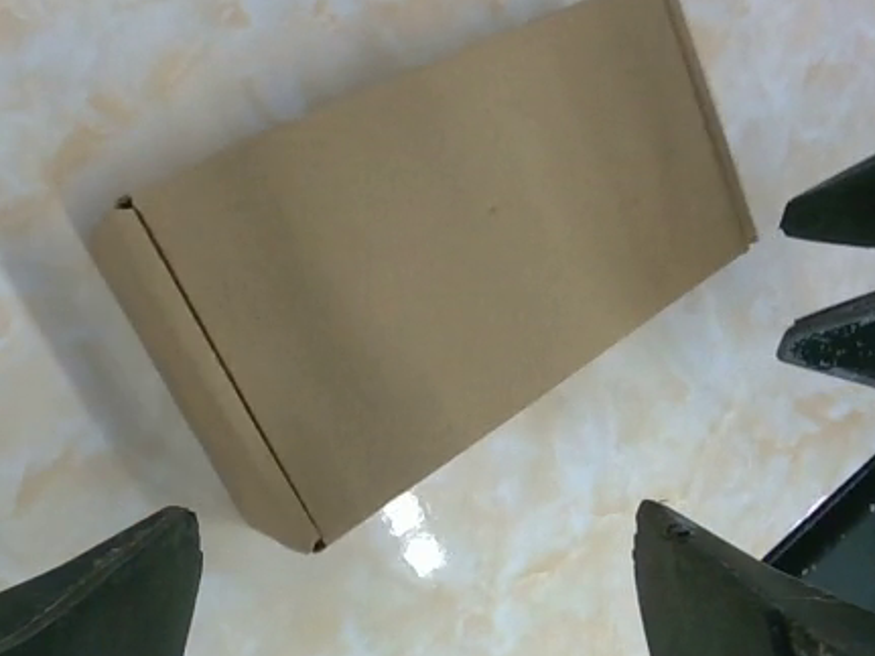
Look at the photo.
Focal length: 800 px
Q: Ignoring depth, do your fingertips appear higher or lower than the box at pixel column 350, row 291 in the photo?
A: Lower.
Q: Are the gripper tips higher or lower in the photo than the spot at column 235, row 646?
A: Higher.
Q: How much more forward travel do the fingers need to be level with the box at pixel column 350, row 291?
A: 6.7 cm forward.
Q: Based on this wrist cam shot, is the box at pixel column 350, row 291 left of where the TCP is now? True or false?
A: True
